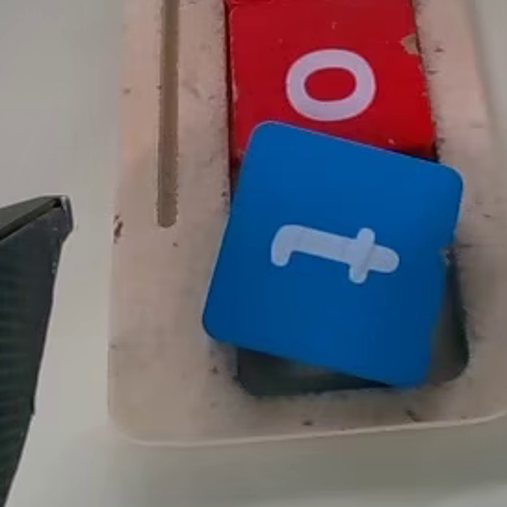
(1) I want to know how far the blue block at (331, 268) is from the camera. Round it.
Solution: 10cm.
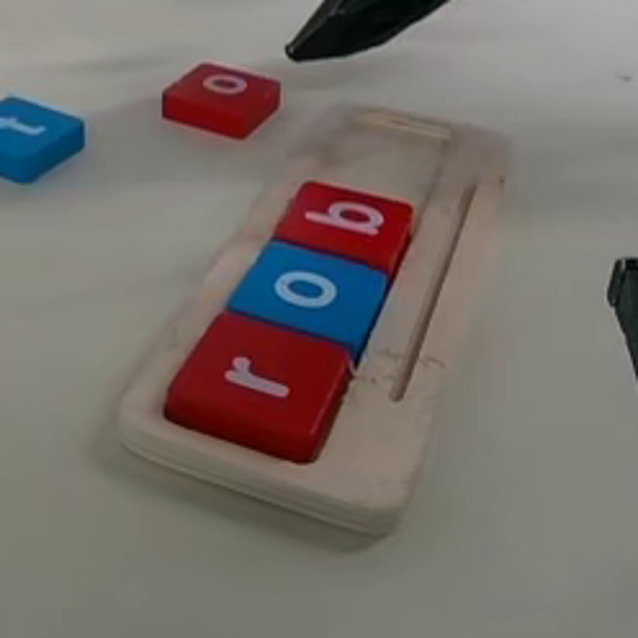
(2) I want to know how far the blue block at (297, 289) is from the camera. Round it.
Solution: 25cm.
